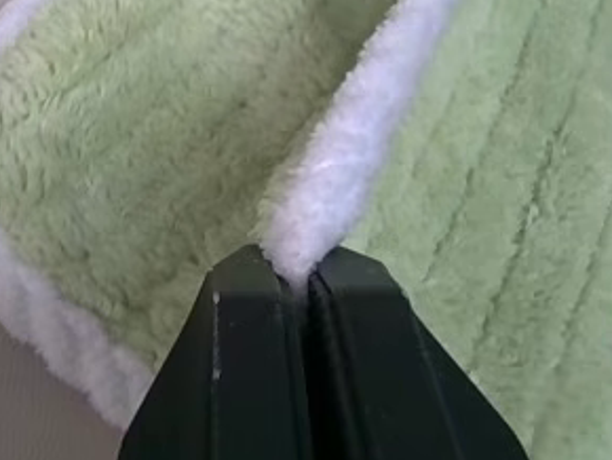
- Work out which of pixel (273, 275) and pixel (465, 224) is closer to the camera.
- Pixel (273, 275) is the nearer one.
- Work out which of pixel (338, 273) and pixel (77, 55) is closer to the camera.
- Pixel (338, 273) is the nearer one.
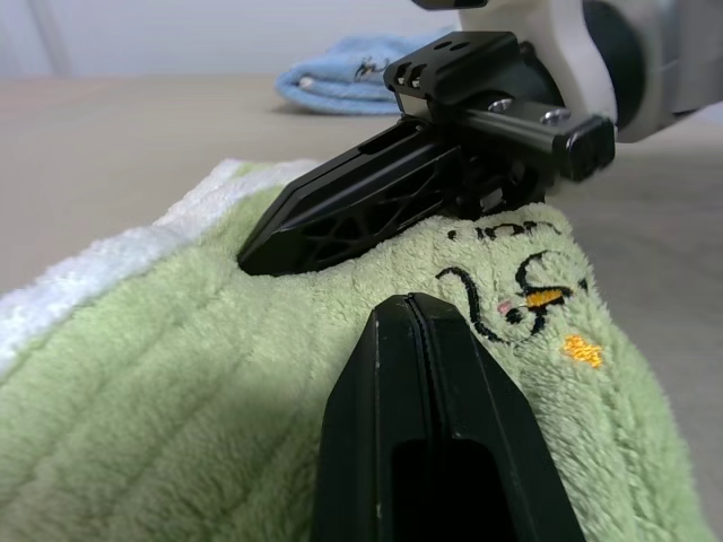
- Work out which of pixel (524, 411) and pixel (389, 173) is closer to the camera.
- Pixel (524, 411) is the nearer one.
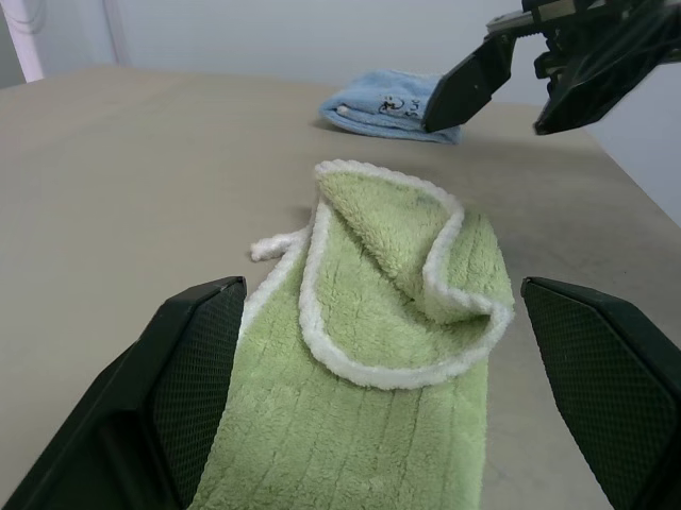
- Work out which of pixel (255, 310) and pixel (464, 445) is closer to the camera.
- Pixel (464, 445) is the nearer one.
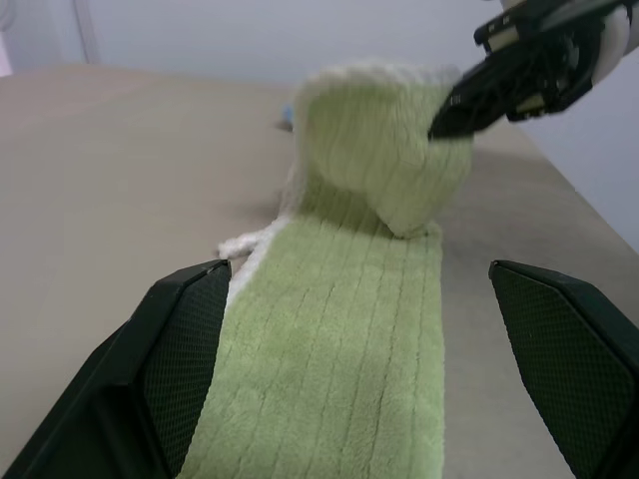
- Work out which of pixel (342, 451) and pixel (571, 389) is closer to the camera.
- Pixel (571, 389) is the nearer one.
